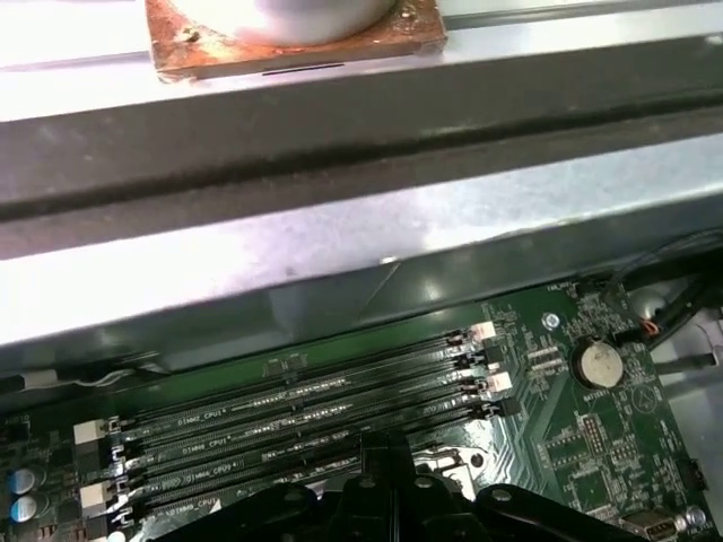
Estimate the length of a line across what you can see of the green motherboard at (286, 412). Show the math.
Physical size ≈ 26.4 cm
Endpoints: (31, 412), (671, 412)
Apparent size = 671 − 31 = 640 px
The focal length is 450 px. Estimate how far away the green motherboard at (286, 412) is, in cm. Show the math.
Distance from the camera = focal length × physical size / apparent size = 450 × 26.4 / 640 = 18.6 cm
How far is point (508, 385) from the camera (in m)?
0.17
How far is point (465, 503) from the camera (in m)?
0.10
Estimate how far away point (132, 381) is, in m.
0.17
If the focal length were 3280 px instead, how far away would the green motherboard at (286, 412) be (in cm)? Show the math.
Distance from the camera = focal length × physical size / apparent size = 3280 × 26.4 / 640 = 135.3 cm
